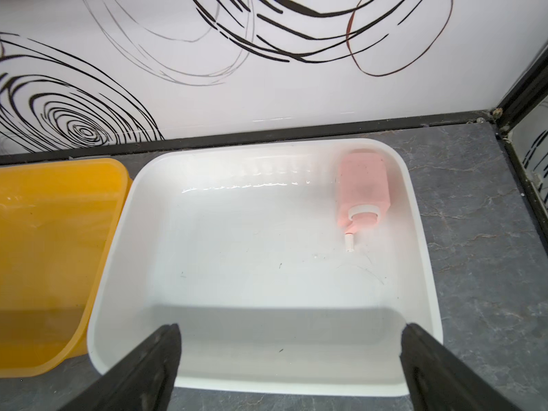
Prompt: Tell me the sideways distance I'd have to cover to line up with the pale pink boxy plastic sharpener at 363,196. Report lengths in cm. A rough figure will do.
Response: 8 right

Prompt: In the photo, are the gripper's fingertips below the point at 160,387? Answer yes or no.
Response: no

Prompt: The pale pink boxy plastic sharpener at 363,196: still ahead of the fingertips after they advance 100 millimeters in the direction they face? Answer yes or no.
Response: yes

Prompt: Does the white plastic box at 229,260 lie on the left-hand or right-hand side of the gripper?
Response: left

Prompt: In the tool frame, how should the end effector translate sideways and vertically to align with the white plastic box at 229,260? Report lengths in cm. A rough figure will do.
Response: 9 left / 12 down

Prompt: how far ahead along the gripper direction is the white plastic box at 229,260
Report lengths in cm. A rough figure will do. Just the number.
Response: 19

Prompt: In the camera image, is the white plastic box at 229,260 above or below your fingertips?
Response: above

